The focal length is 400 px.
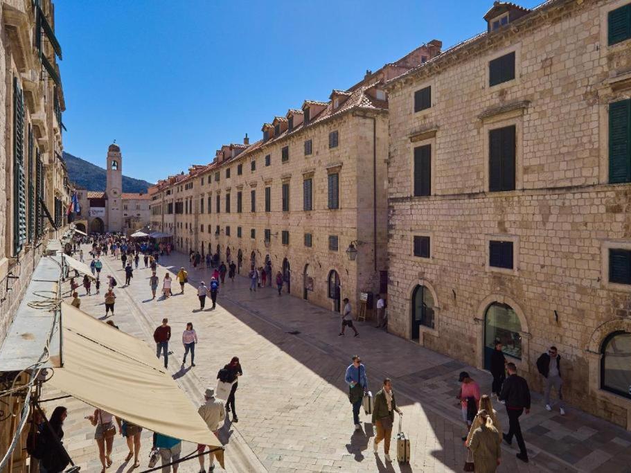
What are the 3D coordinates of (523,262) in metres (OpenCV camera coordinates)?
(5.67, 0.72, 10.92)

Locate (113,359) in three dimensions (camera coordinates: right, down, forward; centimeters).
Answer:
(-272, 165, 538)

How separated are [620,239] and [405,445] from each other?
257 inches

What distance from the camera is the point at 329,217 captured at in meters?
20.0

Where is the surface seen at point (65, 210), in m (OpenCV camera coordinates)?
(-20.67, -2.18, 33.17)

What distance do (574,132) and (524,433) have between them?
23.2 ft

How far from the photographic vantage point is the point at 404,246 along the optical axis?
15076mm

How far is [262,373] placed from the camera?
39.0 feet

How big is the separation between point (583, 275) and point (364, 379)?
5.82m

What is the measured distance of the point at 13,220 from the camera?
4561mm

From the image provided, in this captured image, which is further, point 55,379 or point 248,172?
point 248,172

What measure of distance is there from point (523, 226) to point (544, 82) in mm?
3788

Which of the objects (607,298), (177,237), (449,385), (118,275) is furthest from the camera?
(177,237)

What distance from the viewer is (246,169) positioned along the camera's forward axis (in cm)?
3078

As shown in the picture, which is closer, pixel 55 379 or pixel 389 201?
pixel 55 379

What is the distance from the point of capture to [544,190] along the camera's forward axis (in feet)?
34.1

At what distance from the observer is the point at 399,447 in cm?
737

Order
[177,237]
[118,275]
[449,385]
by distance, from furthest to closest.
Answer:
[177,237] → [118,275] → [449,385]

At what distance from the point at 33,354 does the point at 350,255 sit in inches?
583

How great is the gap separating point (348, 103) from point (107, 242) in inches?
1759

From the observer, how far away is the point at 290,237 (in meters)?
23.8

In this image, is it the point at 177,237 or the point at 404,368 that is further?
the point at 177,237

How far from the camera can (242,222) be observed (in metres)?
31.5
